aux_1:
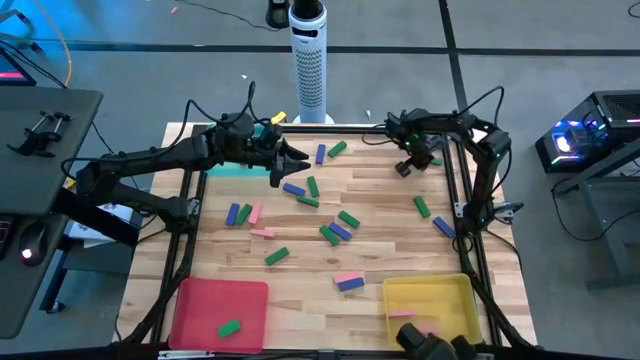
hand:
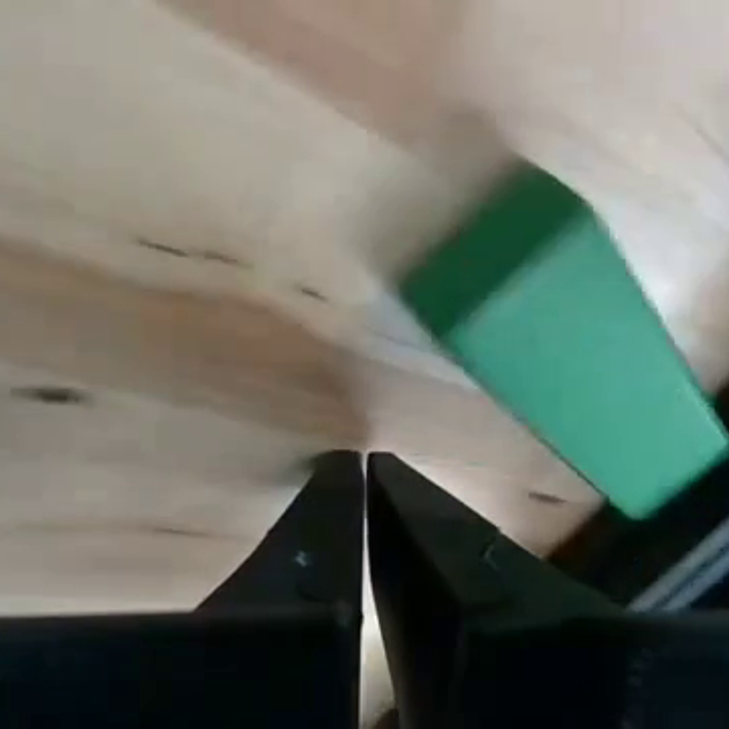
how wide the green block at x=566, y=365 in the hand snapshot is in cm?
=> 2.3
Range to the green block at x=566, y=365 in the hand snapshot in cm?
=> 9.2
